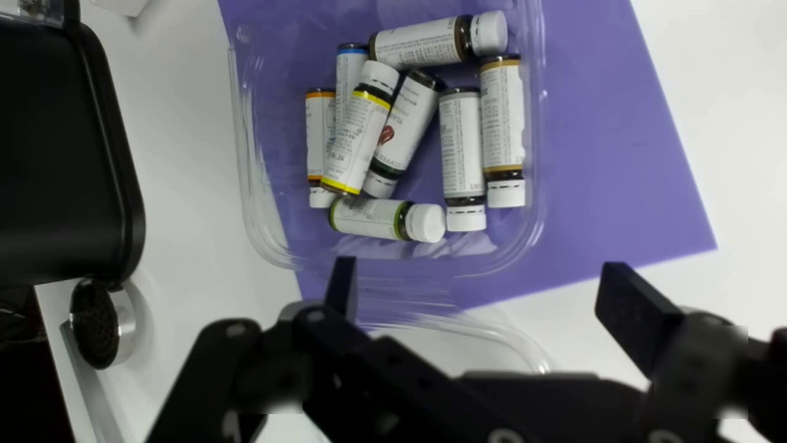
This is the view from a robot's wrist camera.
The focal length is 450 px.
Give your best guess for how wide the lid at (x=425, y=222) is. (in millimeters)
Best guess: 23 millimeters.
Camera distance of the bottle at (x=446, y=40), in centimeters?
Its depth is about 24.4 centimeters.
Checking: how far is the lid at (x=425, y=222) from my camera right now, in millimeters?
Somewhere near 248 millimeters.
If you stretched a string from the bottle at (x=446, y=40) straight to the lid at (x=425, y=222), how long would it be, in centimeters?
Straight line: 9.9 centimeters.
